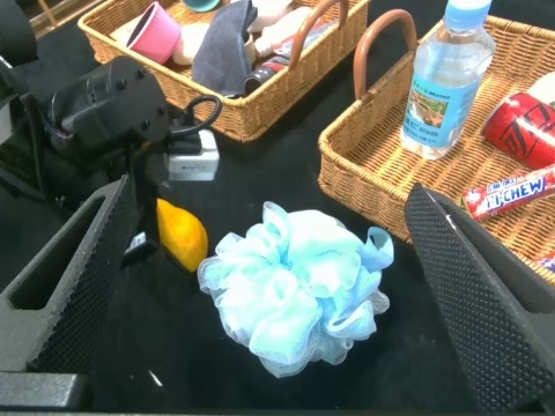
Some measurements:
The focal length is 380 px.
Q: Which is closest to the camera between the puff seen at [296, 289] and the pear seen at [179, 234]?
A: puff
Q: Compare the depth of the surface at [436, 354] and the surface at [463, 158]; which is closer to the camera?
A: surface at [436, 354]
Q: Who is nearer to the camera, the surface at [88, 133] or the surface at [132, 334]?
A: surface at [88, 133]
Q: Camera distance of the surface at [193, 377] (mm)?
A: 338
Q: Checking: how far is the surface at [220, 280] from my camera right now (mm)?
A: 310
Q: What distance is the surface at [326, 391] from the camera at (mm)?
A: 325
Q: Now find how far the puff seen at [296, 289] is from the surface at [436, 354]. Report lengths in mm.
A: 150
